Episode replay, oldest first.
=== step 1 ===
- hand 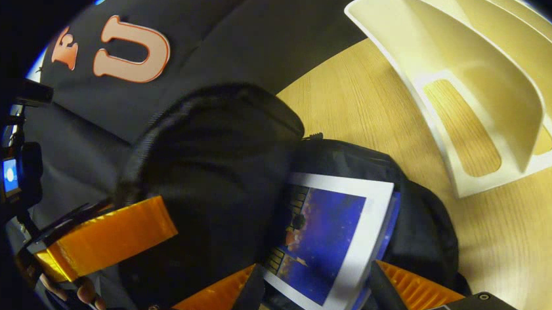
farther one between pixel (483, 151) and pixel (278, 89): Pixel (278, 89)
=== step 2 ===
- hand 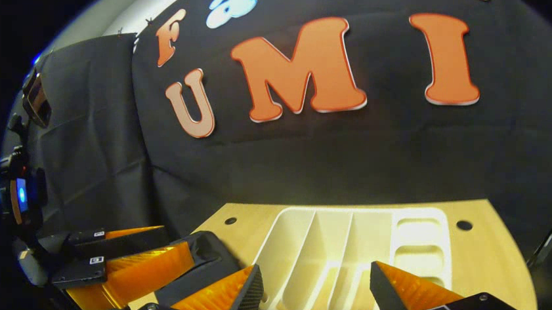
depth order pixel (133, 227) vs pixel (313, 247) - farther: Pixel (133, 227)
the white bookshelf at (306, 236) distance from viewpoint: 0.37 meters
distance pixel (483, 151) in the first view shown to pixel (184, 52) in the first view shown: 0.67 meters
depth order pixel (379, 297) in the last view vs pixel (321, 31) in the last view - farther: Pixel (321, 31) in the last view
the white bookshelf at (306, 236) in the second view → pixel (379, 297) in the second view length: 0.28 meters
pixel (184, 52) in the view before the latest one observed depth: 0.49 meters
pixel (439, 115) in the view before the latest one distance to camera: 0.21 meters
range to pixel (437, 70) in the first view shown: 0.24 meters
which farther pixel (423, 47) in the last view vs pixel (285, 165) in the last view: Pixel (285, 165) in the last view
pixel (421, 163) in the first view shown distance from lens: 0.21 meters
